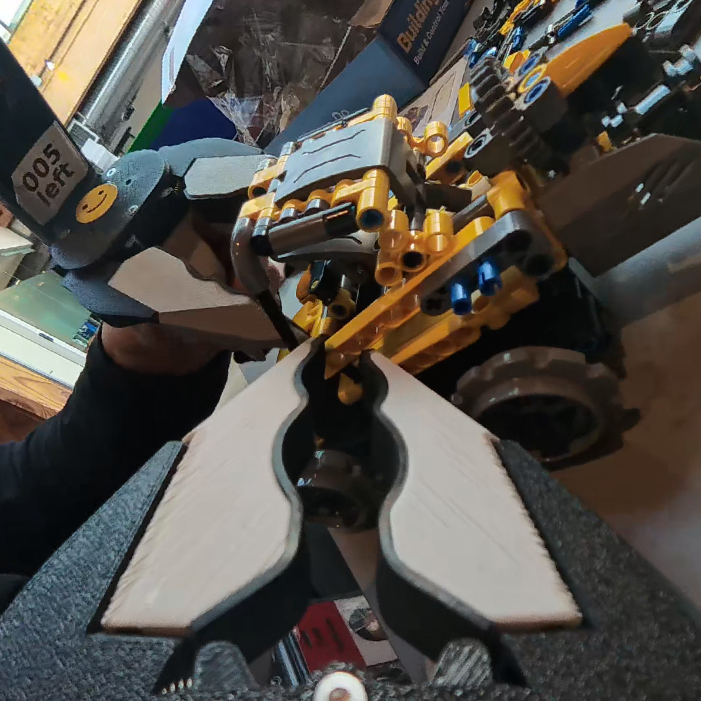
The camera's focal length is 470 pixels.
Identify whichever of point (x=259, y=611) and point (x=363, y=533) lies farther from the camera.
Point (x=363, y=533), by depth.
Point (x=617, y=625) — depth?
I'd say 6.0 centimeters.
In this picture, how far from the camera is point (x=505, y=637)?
The camera is 5.9 centimeters from point (x=505, y=637).
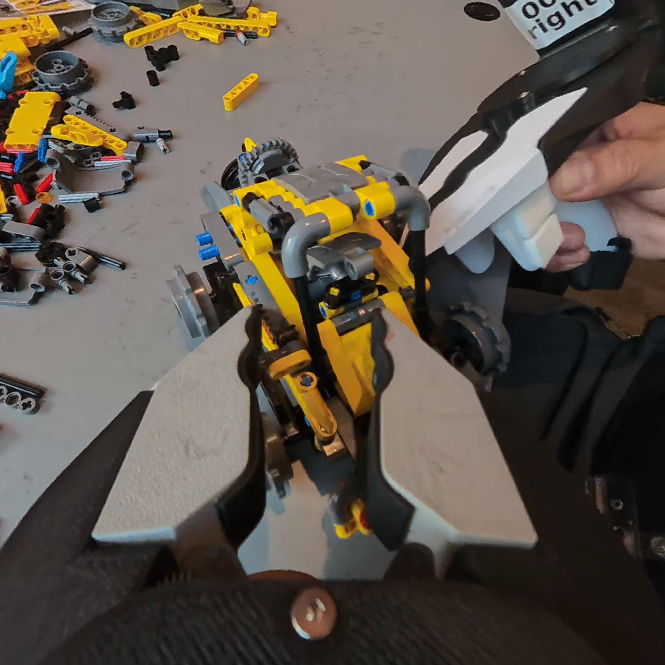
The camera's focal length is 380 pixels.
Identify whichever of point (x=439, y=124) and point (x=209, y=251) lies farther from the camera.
Point (x=439, y=124), by depth.
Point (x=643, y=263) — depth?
I'd say 114.2 centimeters.
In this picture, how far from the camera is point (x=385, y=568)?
The camera is 15.6 centimeters from point (x=385, y=568).
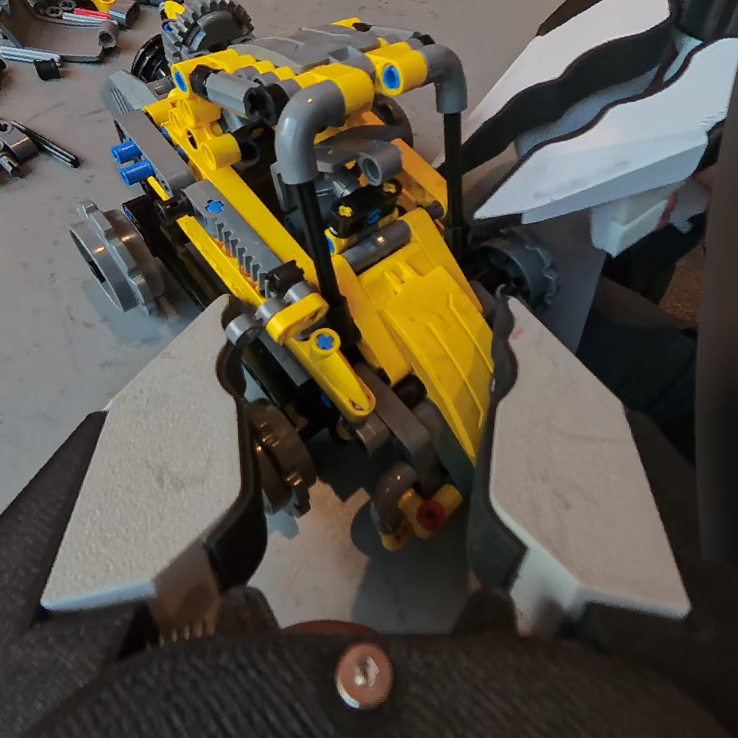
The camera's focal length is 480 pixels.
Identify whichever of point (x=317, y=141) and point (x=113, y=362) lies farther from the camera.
Point (x=113, y=362), by depth.
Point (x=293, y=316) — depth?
I'd say 10.9 centimeters.
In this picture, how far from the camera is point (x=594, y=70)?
The camera is 15.2 centimeters from point (x=594, y=70).
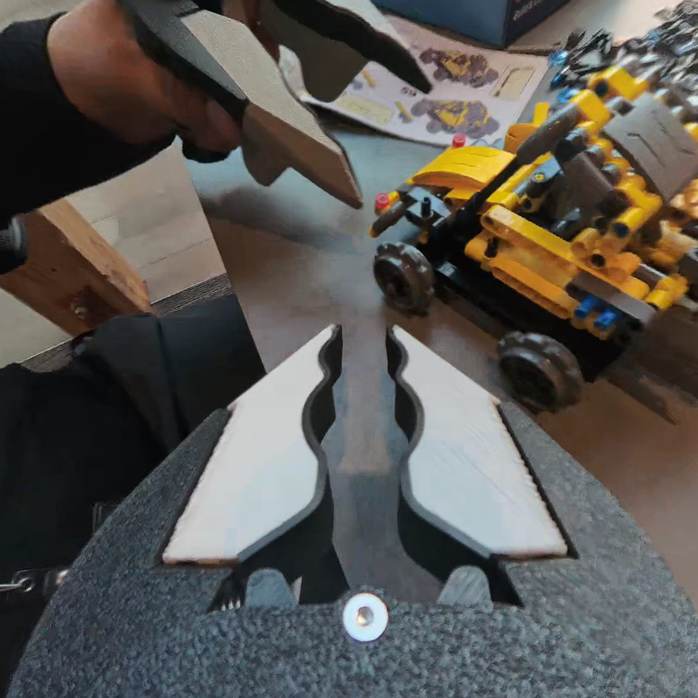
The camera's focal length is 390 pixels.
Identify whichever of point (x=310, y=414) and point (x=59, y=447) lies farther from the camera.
Point (x=59, y=447), by depth.
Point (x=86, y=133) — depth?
I'd say 24.4 centimeters.
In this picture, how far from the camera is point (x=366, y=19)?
The camera is 21.2 centimeters from point (x=366, y=19).
